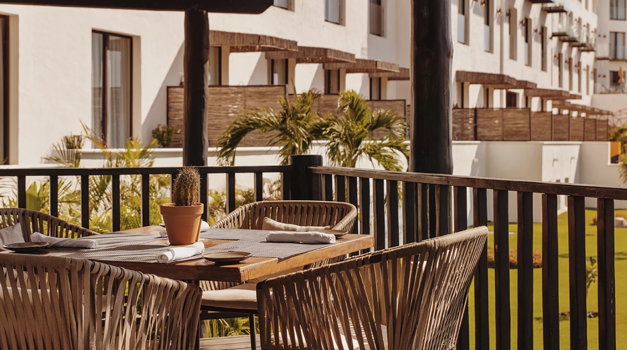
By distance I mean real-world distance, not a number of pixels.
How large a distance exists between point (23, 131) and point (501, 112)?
49.1 ft

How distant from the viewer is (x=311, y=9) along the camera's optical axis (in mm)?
19337

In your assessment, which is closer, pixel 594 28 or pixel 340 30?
pixel 340 30

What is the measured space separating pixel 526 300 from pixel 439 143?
3.46ft

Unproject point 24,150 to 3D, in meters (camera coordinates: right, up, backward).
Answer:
(-4.19, 0.35, -12.84)

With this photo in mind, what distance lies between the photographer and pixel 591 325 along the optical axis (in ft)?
72.4

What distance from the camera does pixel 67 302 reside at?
2409 mm

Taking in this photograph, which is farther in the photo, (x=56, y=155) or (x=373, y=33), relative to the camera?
(x=373, y=33)

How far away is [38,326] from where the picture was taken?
246 centimetres

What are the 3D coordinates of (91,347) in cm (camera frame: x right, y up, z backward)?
(-62, -48, -246)

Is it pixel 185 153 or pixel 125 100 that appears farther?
pixel 125 100

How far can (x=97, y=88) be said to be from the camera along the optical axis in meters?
14.6

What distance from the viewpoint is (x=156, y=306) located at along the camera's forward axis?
269 cm

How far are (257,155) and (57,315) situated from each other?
11.7 meters

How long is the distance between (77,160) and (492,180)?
9628mm

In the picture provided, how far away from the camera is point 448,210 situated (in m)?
3.87

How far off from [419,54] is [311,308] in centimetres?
174

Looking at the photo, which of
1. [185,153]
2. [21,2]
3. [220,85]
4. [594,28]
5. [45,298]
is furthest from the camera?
[594,28]

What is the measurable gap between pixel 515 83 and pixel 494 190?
1043 inches

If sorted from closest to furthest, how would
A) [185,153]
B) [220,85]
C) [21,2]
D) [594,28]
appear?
[21,2] → [185,153] → [220,85] → [594,28]

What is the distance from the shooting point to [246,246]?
3288mm

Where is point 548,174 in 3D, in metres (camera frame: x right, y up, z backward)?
(6.75, 0.01, -25.15)

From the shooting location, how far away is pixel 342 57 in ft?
61.0
